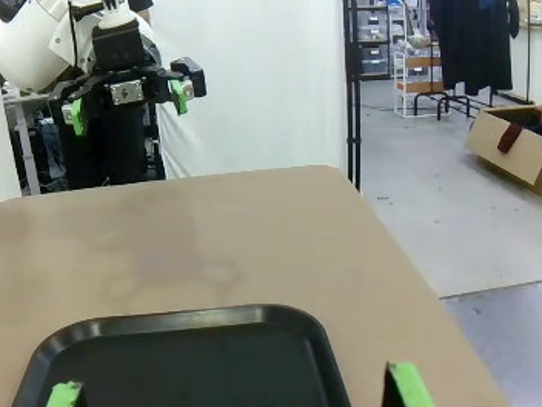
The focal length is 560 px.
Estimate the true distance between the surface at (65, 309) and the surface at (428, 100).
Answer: 515.0 cm
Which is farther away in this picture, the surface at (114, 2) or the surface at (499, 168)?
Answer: The surface at (499, 168)
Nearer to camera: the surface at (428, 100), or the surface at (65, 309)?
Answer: The surface at (65, 309)
